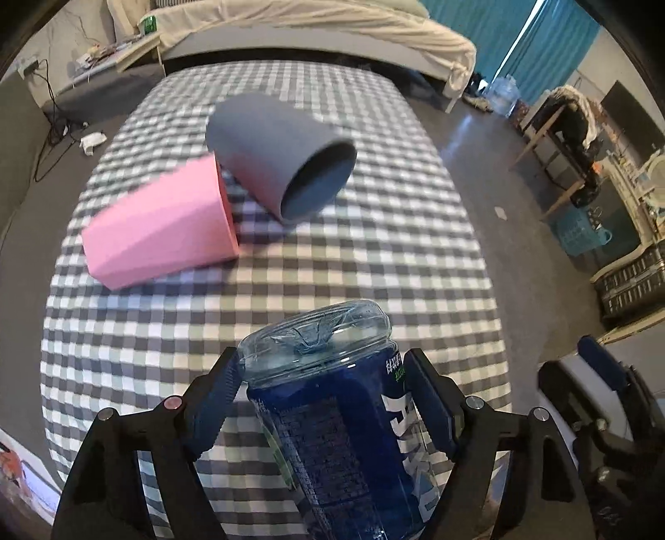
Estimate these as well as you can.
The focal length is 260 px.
Measure pixel (286,362) to pixel (170,126), straight line. Use cm. Answer in JSON.
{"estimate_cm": 28}
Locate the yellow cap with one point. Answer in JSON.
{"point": null}
Guess how far pixel (158,227) is from the lens. Use cm. Answer in JSON.
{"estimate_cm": 11}
Can you see the blue-labelled bottle? Answer in JSON.
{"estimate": true}
